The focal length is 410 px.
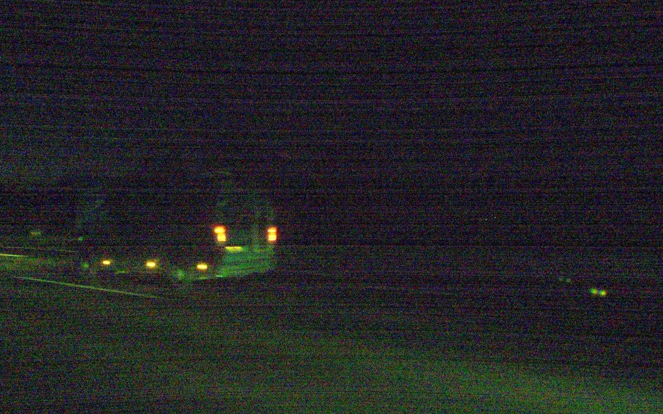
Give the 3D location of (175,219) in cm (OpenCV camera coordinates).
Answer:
(-367, 28, 942)

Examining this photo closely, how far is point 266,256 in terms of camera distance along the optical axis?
27.6ft

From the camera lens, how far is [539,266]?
12254 mm

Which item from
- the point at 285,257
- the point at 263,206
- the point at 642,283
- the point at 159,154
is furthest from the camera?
the point at 159,154

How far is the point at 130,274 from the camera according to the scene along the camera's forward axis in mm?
12277

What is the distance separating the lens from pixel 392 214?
1874 centimetres

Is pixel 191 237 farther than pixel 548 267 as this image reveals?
No

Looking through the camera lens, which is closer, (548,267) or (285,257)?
(285,257)

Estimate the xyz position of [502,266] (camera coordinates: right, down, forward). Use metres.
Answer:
(5.24, 1.76, 12.60)

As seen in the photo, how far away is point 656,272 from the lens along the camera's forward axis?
11.1m

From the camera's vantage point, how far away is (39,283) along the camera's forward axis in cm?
1011

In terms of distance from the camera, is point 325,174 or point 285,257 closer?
point 285,257

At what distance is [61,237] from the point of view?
27689 mm

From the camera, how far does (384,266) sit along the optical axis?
14347mm

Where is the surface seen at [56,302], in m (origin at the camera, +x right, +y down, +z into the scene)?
(-5.33, 1.79, 7.61)

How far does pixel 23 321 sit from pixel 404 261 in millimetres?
11367

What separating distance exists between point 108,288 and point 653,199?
18.1 metres

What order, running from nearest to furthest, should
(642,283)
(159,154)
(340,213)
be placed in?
(642,283)
(340,213)
(159,154)

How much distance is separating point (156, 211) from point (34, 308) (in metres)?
3.59

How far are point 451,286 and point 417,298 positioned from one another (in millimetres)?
1967

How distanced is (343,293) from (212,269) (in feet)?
9.79

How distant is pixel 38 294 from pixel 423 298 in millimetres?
8267

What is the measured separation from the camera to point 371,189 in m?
21.0
